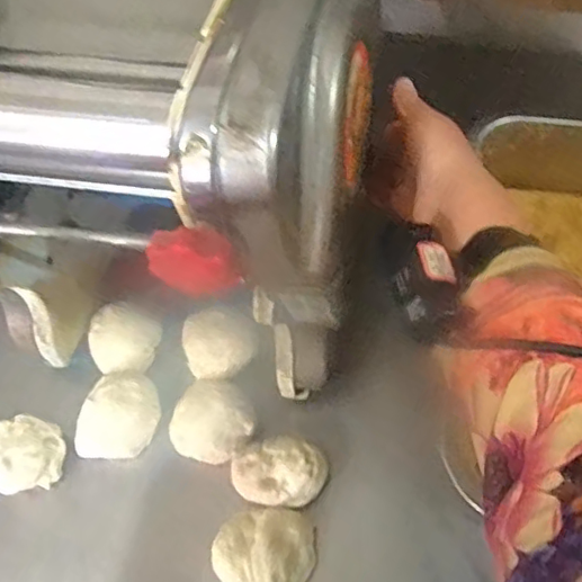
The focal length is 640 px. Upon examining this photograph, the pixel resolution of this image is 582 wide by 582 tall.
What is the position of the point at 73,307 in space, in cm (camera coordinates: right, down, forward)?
(-19.4, 1.2, 62.1)

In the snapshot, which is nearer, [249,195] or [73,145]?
[249,195]

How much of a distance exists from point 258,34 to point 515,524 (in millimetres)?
263

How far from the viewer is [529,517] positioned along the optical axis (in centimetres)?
26.9

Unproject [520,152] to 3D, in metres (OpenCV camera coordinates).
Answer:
(0.217, -0.131, 0.574)

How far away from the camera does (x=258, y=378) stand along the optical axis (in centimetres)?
61.8

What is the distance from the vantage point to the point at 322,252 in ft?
1.206

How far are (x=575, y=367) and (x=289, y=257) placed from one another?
0.162m

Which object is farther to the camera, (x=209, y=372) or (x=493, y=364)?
(x=209, y=372)

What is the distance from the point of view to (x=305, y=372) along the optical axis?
1.809 ft

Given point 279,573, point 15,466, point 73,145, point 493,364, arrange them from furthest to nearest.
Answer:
1. point 15,466
2. point 279,573
3. point 73,145
4. point 493,364

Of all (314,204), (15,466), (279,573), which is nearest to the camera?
(314,204)

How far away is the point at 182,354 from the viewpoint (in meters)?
0.618

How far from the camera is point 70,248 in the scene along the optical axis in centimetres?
58.3

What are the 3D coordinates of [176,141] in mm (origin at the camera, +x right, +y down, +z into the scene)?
(-54, -72, 307)

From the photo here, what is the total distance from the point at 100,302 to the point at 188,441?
0.163m

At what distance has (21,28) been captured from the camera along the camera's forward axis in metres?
0.429

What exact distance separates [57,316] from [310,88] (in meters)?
0.376

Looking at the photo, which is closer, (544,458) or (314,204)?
(544,458)

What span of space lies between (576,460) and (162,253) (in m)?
0.207

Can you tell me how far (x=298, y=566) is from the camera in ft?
1.699

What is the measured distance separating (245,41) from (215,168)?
2.87 inches

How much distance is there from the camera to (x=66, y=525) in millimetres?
587
